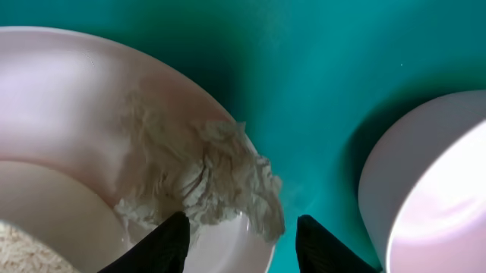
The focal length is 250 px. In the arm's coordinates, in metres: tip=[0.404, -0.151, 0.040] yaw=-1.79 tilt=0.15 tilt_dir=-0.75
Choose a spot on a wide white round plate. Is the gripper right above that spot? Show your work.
Wide white round plate: pixel (68, 69)
Where the gripper would land: (235, 175)
Gap right in the image ≈ -0.069 m
Gap up in the image ≈ 0.056 m
Image right, in the arm's axes = (cos(yaw), sin(yaw)) = (cos(-1.79), sin(-1.79)) = (-0.217, -0.976)
Image up, in the arm's axes = (-sin(yaw), cos(yaw)) = (0.976, -0.217)
Move = gap right × image right + gap up × image up = -0.069 × (-0.217, -0.976) + 0.056 × (0.976, -0.217) = (0.070, 0.055) m
New position = tip + move = (0.404, -0.151) + (0.070, 0.055) = (0.474, -0.096) m
Distance to move = √(0.070² + 0.055²) = 0.089 m
Lined up (within 0.02 m)? 0.089 ≥ 0.02, so no
